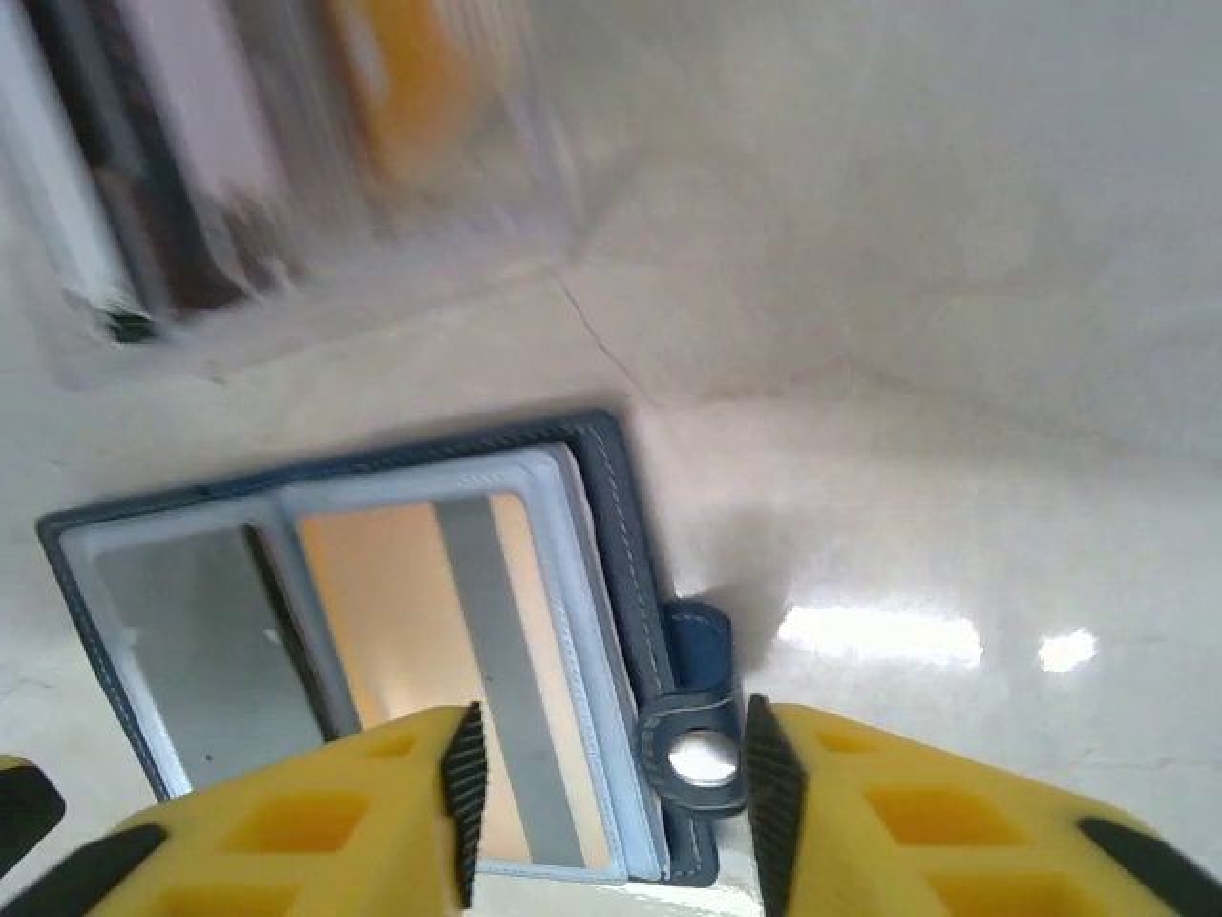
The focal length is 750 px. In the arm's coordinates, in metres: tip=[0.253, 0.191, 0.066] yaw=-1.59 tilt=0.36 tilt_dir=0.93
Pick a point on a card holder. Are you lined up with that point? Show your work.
Card holder: at (673, 648)
Where the gripper would land: (698, 567)
Error right in the image ≈ -0.005 m
Error up in the image ≈ -0.017 m
Image right, in the arm's axes = (cos(yaw), sin(yaw)) = (cos(-1.59), sin(-1.59)) = (-0.019, -1.000)
Image up, in the arm's axes = (-sin(yaw), cos(yaw)) = (1.000, -0.019)
Move = error right * image right + error up * image up = -0.005 * (-0.019, -1.000) + (-0.017) * (1.000, -0.019) = (-0.017, 0.005) m
Target = tip + move = (0.253, 0.191) + (-0.017, 0.005) = (0.236, 0.196) m
Distance to move = sqrt((-0.017)^2 + 0.005^2) = 0.018 m
Lined up (within 0.02 m)? 0.018 < 0.02, so yes
